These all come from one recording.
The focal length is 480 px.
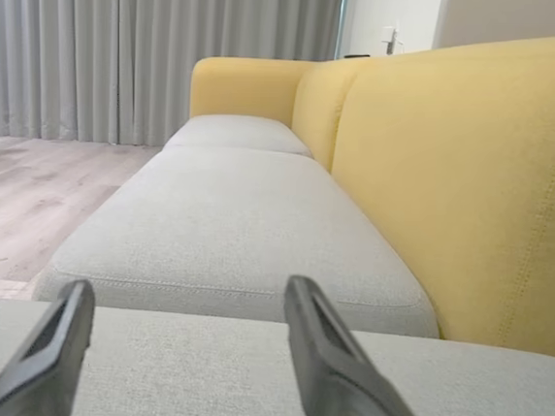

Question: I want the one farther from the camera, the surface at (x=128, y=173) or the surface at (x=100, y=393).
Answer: The surface at (x=128, y=173)

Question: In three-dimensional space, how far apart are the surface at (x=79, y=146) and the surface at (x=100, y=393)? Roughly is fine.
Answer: Roughly 339 cm

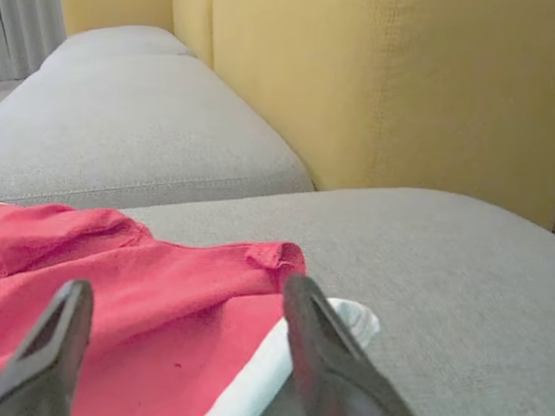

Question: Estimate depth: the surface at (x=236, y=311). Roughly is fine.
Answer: Roughly 23 cm

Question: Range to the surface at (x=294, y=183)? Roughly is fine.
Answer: Roughly 67 cm

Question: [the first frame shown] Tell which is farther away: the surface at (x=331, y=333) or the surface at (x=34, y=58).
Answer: The surface at (x=34, y=58)

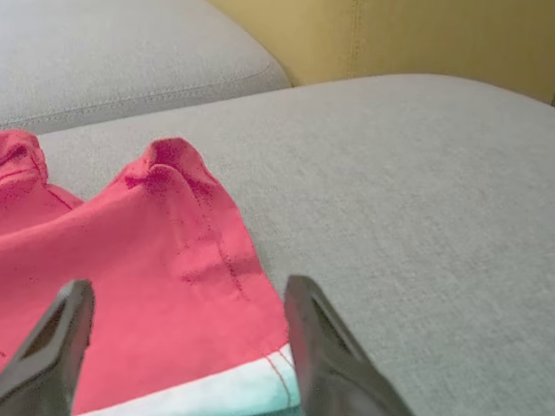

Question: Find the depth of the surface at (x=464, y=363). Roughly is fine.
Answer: Roughly 18 cm

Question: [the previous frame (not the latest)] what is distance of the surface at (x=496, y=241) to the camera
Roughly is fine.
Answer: Roughly 41 cm

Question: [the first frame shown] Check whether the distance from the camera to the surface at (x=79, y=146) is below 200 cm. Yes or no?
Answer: No

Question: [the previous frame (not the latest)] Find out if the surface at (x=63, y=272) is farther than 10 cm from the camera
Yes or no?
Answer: Yes

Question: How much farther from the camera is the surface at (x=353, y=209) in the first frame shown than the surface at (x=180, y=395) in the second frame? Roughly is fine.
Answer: 82 cm

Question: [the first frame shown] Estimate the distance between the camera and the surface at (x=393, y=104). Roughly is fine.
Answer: Roughly 112 cm

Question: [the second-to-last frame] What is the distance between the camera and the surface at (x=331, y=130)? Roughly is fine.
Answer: Roughly 67 cm

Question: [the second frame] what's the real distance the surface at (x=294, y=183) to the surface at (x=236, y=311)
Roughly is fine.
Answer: Roughly 44 cm

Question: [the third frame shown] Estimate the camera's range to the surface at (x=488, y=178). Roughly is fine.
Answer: Roughly 29 cm

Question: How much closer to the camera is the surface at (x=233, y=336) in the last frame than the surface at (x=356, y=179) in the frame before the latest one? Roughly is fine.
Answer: 47 cm

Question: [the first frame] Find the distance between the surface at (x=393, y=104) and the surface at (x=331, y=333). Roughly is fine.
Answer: Roughly 108 cm

